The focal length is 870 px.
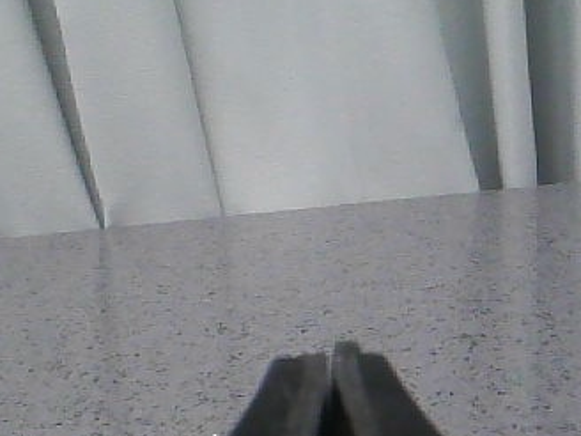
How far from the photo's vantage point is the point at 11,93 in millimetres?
618

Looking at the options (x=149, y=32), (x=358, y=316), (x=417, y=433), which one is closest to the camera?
(x=417, y=433)

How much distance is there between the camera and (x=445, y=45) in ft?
2.034

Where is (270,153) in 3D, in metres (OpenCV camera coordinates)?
(-0.015, -0.048, 0.641)

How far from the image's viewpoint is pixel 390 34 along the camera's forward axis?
60.2 centimetres

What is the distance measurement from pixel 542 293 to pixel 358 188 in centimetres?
22.7

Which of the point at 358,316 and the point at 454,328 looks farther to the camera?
the point at 358,316

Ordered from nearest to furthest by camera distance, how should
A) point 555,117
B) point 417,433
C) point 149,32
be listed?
point 417,433 → point 149,32 → point 555,117

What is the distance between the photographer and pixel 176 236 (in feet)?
1.985

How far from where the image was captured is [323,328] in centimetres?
43.0

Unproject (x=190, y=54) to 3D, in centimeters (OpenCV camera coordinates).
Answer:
(-7.1, -11.7, 62.5)

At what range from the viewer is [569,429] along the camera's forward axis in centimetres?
31.4

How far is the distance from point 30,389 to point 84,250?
7.94 inches

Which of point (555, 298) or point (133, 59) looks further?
point (133, 59)

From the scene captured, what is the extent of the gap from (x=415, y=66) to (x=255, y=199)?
15.2cm

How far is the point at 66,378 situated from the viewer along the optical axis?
41.0cm

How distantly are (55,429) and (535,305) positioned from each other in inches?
9.00

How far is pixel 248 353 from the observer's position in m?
0.411

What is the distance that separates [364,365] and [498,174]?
1.827 ft

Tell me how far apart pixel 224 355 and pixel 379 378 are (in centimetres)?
30.9

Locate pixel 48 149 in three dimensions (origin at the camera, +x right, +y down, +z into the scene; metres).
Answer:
(-0.173, -0.049, 0.633)

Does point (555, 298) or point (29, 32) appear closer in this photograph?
point (555, 298)

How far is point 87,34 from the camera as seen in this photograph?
0.598 metres
